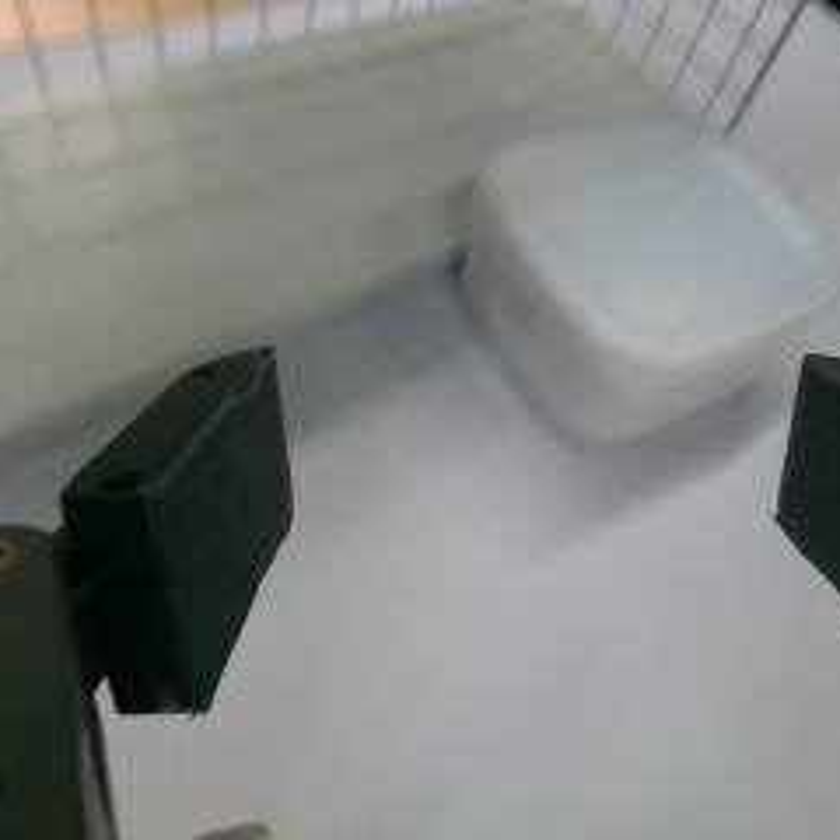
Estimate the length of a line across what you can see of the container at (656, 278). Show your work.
True size ≈ 12.9 cm
Edge pixels: (511, 367), (746, 162)
Apparent size = √((746 - 511)² + (367 - 162)²) = 312 px
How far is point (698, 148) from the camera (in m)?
0.310
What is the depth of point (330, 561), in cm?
24.6
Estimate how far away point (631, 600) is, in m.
0.262
